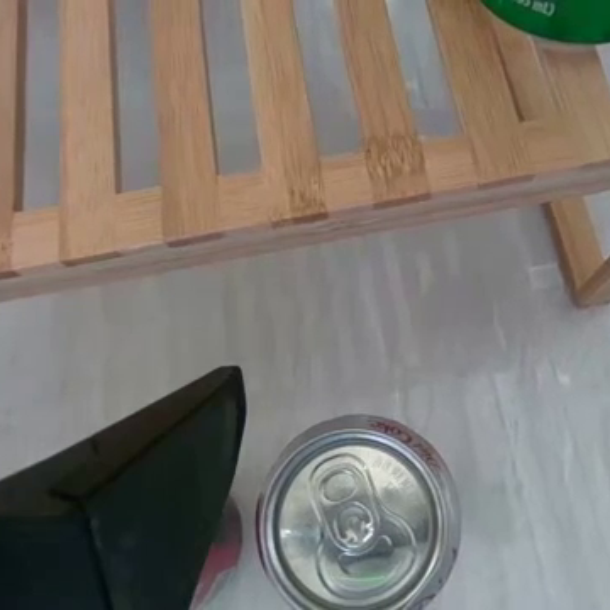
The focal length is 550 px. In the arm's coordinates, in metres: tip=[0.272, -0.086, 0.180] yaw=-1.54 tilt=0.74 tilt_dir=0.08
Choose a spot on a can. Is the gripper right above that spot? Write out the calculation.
Can: pixel (360, 507)
Going straight down, the gripper lands at: (424, 440)
Gap right in the picture: about -0.019 m
Gap up in the picture: about -0.019 m
Picture right, in the arm's axes = (cos(yaw), sin(yaw)) = (cos(-1.54), sin(-1.54)) = (0.031, -1.000)
Picture up, in the arm's axes = (-sin(yaw), cos(yaw)) = (1.000, 0.031)
Move = gap right * picture right + gap up * picture up = -0.019 * (0.031, -1.000) + (-0.019) * (1.000, 0.031) = (-0.020, 0.018) m
Goal = tip + move = (0.272, -0.086) + (-0.020, 0.018) = (0.252, -0.068) m
Distance to move = sqrt((-0.020)^2 + 0.018^2) = 0.027 m
Lined up (within 0.02 m)? 0.027 >= 0.02, so no
